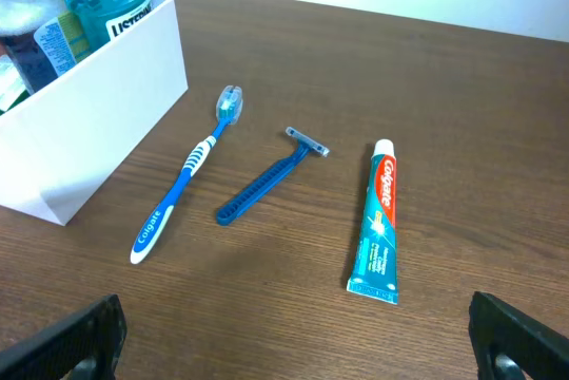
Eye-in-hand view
If the blue razor seen at (283, 167) rolls and bumps the toothpaste tube seen at (372, 283), does the toothpaste tube seen at (372, 283) get pushed right or left as the camera sees it? Answer: right
If the toothpaste tube seen at (372, 283) slides left in the image, does the sideways gap between it and the blue razor seen at (283, 167) get smaller? Answer: yes
Camera's-eye view: which sideways move, left or right, would risk hitting the blue toothbrush seen at (230, 103)? Answer: left
If the screen darkens row by row starting at the top, which of the blue toothbrush seen at (230, 103) or the toothpaste tube seen at (372, 283) goes dark first? Answer: the blue toothbrush
Cropping slivers off the image's lower edge, which object is lost sooner, the toothpaste tube seen at (372, 283) or the blue razor seen at (283, 167)? Answer: the toothpaste tube
